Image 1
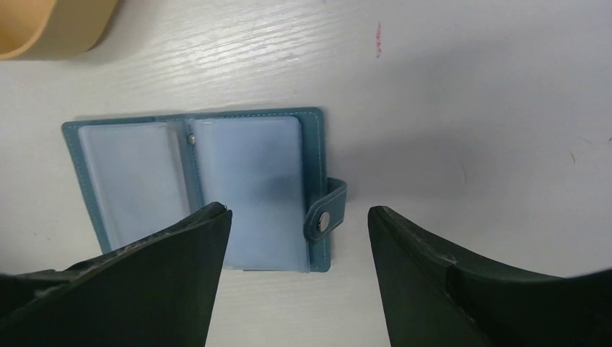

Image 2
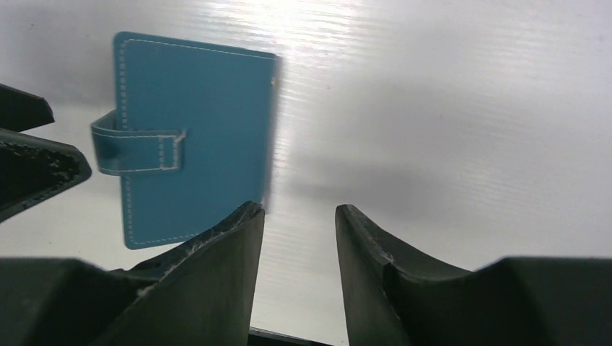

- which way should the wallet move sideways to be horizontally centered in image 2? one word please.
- Right.
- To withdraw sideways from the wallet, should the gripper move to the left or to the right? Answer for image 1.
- Right.
